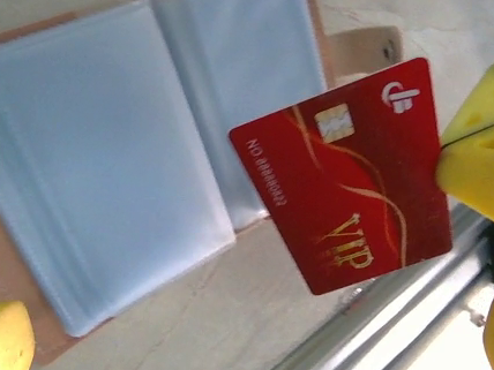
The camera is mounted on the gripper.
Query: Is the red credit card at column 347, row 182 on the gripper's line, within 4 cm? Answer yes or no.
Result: Yes.
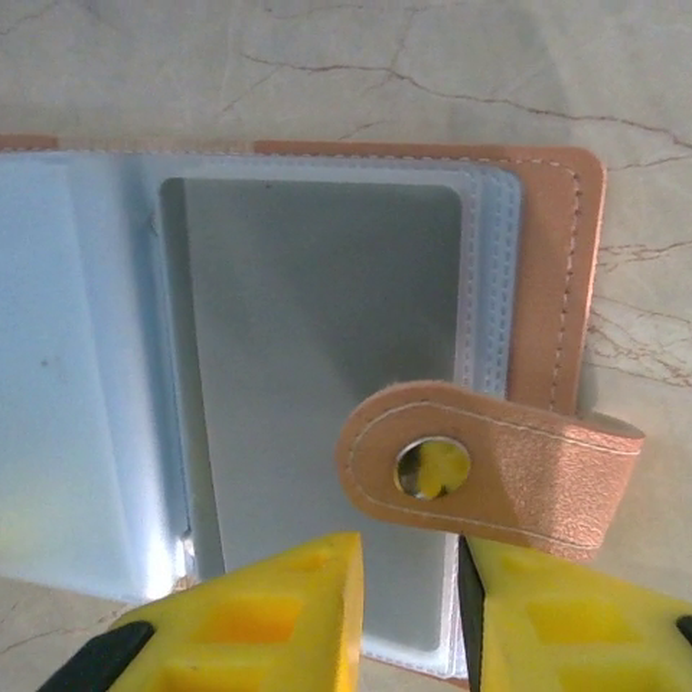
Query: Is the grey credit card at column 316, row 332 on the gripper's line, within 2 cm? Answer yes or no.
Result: No.
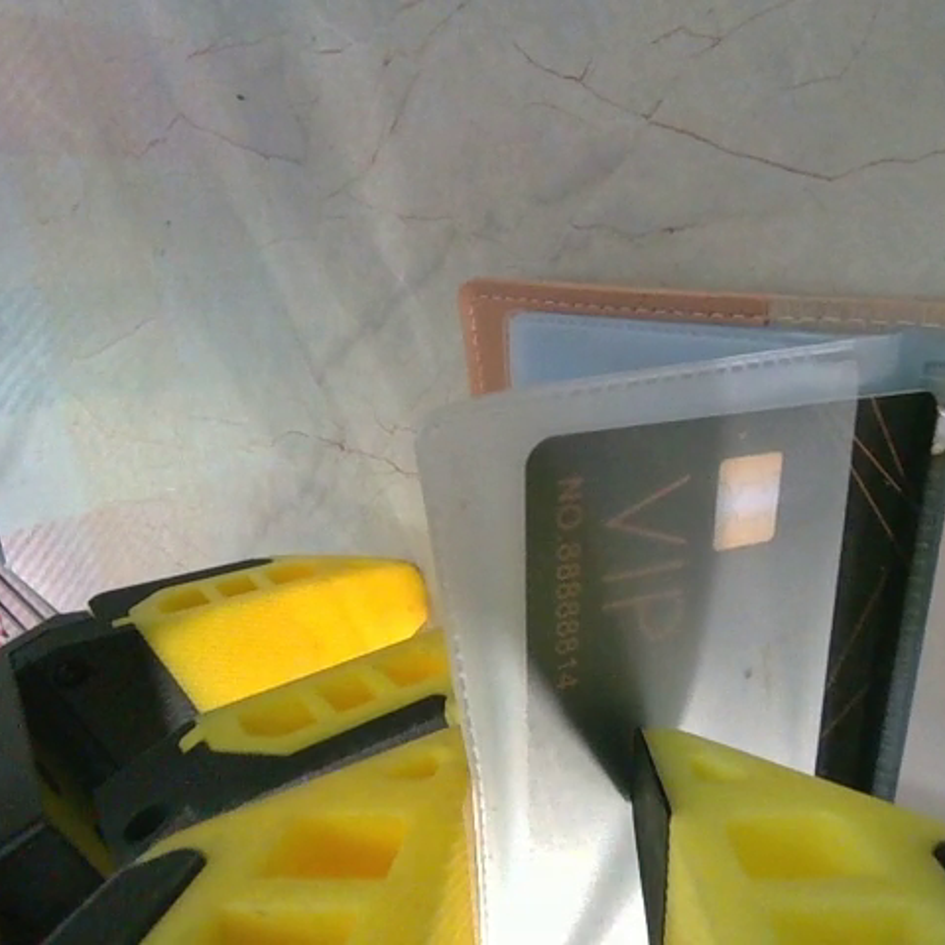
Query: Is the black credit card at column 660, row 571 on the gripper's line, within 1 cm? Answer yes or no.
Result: No.
